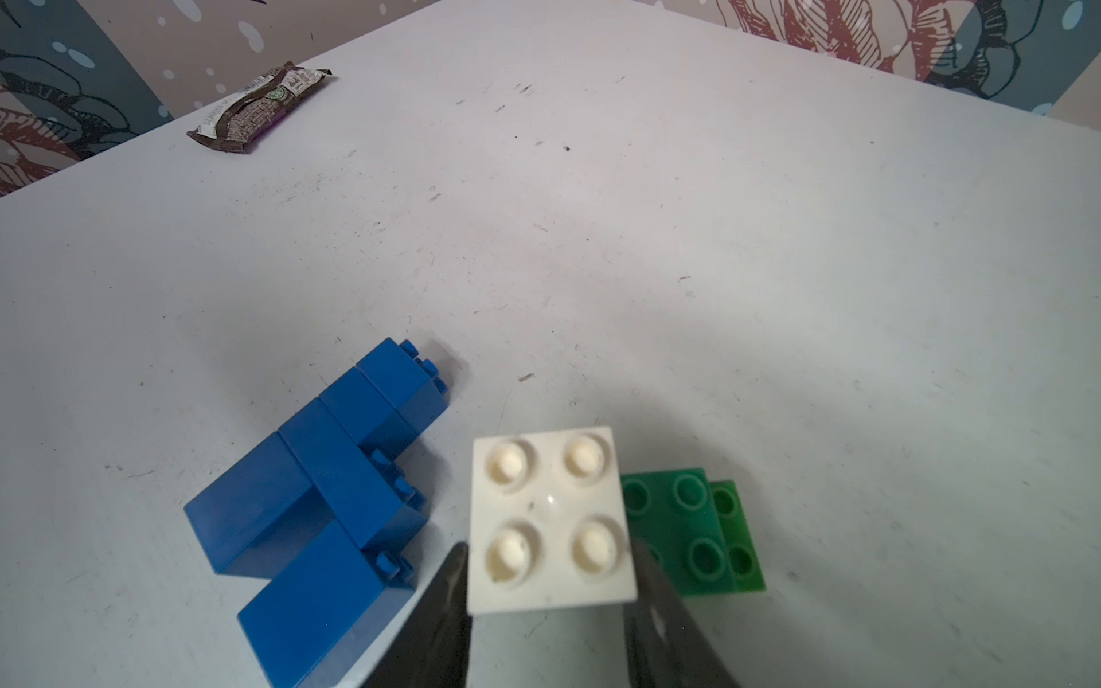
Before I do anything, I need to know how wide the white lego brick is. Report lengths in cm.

Around 3.1 cm.

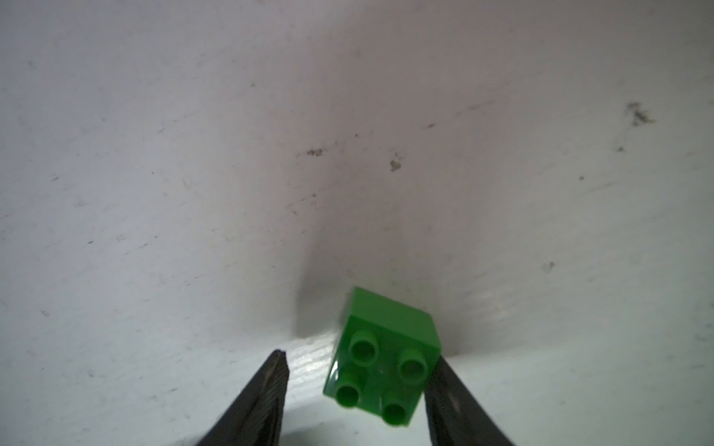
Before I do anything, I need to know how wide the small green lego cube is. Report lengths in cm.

Around 3.0 cm.

